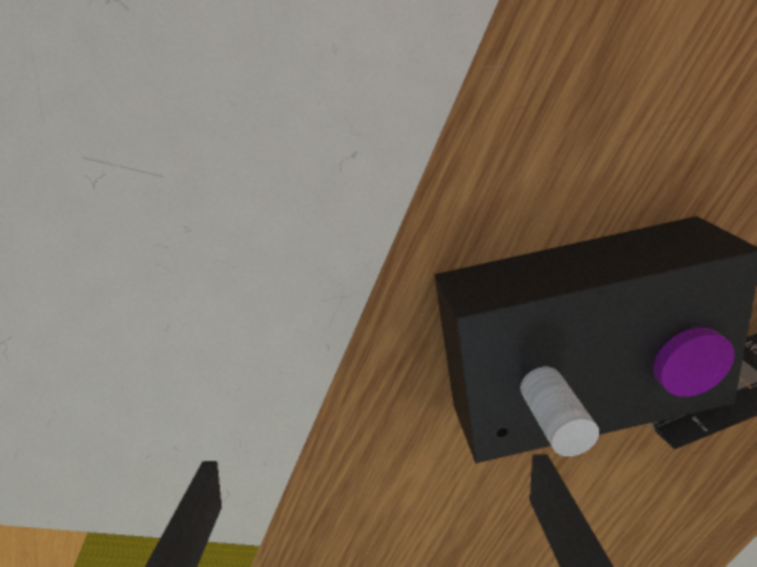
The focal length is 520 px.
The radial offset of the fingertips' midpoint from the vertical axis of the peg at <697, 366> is 17 centimetres.
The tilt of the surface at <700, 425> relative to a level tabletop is 90°.
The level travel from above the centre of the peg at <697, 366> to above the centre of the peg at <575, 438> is 7 centimetres.
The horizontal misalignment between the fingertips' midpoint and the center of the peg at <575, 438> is 11 centimetres.
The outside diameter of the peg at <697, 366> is 4 centimetres.
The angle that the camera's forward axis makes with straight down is 28°.
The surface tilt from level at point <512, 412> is 0°.
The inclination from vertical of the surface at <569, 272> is 0°.
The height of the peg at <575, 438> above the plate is 4 centimetres.
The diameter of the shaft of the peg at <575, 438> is 2 centimetres.
